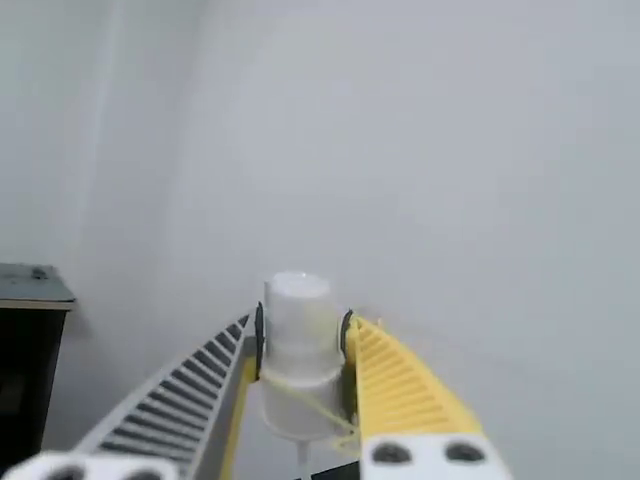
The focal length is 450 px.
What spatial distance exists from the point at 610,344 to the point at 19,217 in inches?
58.18

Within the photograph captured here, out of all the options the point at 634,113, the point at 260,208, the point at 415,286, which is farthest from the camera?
the point at 260,208

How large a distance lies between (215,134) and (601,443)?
0.98 metres

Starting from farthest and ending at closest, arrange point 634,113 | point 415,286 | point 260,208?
point 260,208 → point 415,286 → point 634,113

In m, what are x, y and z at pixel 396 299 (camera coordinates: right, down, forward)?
(0.160, 0.119, 0.831)

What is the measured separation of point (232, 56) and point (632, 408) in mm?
1045

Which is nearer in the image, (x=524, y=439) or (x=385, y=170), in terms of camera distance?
(x=524, y=439)

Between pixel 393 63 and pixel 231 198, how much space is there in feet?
1.56

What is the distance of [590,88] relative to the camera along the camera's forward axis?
684 mm

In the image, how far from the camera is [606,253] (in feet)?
2.15

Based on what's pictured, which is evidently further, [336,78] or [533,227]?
[336,78]

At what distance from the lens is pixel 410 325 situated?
81.1 cm

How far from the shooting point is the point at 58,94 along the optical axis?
4.391 feet

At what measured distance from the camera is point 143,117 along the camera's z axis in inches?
50.16

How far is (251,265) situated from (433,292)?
1.406ft

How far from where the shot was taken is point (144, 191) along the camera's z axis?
1.27 meters

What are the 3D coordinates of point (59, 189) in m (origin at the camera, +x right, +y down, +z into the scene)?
(-0.756, -0.136, 1.388)

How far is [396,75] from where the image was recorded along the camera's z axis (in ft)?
2.85

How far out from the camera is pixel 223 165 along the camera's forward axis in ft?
3.65

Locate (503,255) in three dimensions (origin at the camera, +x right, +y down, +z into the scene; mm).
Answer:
(312, 34, 731)

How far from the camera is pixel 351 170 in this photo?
90.8 cm

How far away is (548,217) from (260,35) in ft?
2.45
